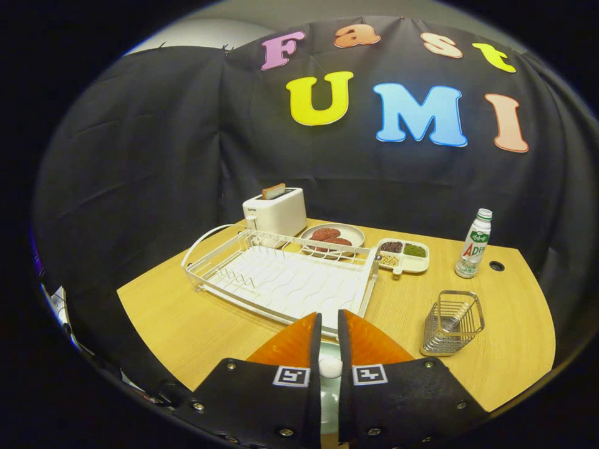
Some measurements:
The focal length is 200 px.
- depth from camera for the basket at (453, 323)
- 0.243 m.
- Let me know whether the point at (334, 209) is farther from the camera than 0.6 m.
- Yes.
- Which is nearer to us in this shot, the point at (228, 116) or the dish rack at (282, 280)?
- The dish rack at (282, 280).
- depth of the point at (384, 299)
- 0.372 m.
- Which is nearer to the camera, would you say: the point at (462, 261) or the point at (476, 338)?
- The point at (476, 338).
